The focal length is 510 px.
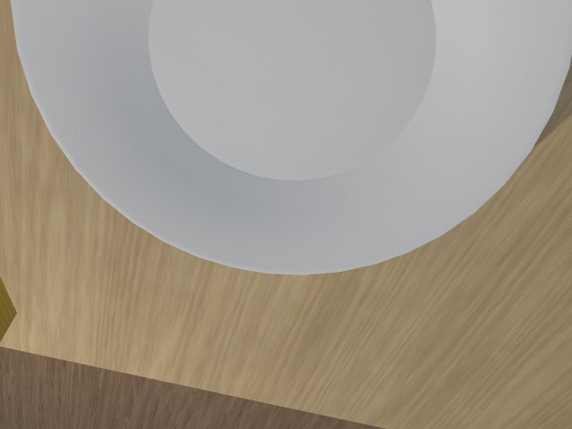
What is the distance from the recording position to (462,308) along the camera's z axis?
0.28 m

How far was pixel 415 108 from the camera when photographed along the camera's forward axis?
0.680ft

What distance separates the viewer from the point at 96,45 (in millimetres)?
190

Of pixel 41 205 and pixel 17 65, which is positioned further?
pixel 41 205

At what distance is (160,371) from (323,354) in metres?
0.11

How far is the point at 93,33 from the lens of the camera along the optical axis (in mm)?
187

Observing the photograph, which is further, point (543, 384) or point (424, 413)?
point (424, 413)

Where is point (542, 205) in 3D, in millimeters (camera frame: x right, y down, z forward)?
(120, -4, 238)

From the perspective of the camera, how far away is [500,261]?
0.26 m

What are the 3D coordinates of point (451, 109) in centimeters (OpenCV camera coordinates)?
(6.6, -4.2, 20.2)

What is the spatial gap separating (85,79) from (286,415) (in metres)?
1.44

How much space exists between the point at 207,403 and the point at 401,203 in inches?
54.38

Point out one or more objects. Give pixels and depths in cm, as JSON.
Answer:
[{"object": "plate", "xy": [295, 116], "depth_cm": 21.2}]

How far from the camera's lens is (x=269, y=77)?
0.663 feet

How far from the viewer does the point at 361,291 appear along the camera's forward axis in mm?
279

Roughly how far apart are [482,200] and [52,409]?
64.37 inches

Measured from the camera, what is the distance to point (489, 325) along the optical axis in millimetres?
291

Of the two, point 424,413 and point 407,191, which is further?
point 424,413
